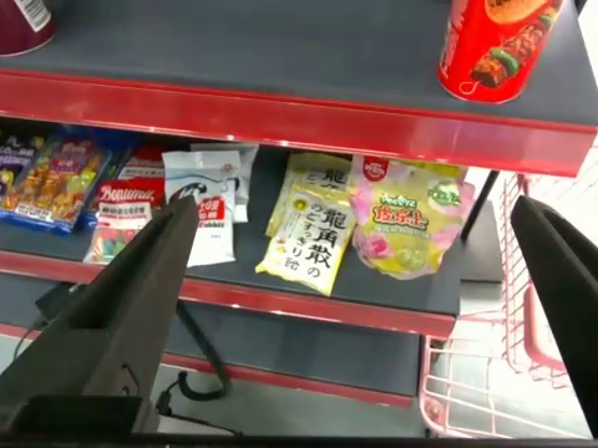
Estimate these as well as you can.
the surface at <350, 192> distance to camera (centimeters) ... 59.4
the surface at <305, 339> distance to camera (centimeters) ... 103.0
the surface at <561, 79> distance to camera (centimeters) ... 29.3
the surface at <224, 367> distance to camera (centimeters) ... 102.5
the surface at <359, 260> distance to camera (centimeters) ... 69.0
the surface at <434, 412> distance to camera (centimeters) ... 91.3
